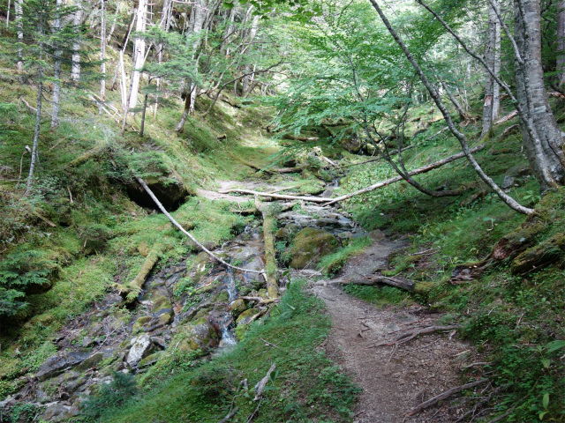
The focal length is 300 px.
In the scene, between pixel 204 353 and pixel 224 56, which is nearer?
pixel 204 353

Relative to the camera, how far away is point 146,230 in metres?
10.4

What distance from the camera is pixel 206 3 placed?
727 inches

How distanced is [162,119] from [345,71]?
43.9 feet

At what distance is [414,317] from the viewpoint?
14.1 feet

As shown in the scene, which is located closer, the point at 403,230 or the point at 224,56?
the point at 403,230

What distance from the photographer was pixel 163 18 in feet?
60.9

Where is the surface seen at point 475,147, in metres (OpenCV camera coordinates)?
(6.29, -2.09, 9.78)

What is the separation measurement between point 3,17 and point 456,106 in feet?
73.1

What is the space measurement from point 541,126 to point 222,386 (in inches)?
218

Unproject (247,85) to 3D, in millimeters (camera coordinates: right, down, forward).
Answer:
(-3290, -11953, 28297)

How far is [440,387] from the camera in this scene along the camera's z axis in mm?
2805

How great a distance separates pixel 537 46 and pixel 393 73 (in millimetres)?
2526

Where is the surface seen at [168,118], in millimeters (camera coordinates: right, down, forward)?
(-6719, -5474, 17625)

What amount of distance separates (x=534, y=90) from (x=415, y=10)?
19.8m

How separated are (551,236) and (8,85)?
16598mm

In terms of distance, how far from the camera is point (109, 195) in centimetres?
1077

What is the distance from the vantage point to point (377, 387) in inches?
121

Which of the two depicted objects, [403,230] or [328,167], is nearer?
[403,230]

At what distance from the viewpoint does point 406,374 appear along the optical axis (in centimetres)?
314

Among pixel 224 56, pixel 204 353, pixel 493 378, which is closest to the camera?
pixel 493 378

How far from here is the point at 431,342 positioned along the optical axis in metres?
3.53

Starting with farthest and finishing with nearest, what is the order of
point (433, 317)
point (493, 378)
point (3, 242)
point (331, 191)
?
point (331, 191), point (3, 242), point (433, 317), point (493, 378)
